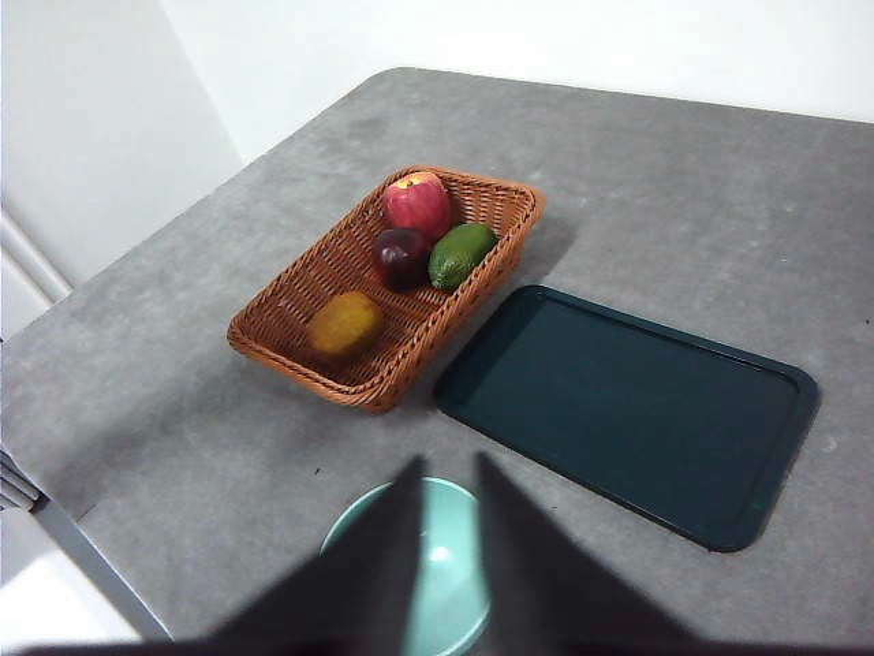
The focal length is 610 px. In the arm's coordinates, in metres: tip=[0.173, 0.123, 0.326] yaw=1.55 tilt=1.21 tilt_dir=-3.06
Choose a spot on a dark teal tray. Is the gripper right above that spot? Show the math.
Dark teal tray: at (678, 424)
Spot straight below the gripper: below the image
Error right in the image: about 0.100 m
Error up in the image: about 0.222 m
Image right, in the arm's axes = (cos(yaw), sin(yaw)) = (cos(1.55), sin(1.55)) = (0.021, 1.000)
Image up, in the arm's axes = (-sin(yaw), cos(yaw)) = (-1.000, 0.021)
Move = error right * image right + error up * image up = 0.100 * (0.021, 1.000) + 0.222 * (-1.000, 0.021) = (-0.220, 0.105) m
Goal = tip + move = (0.173, 0.123) + (-0.220, 0.105) = (-0.047, 0.228) m
Distance to move = sqrt((-0.220)^2 + 0.105^2) = 0.244 m
Lined up (within 0.02 m)? 0.244 >= 0.02, so no
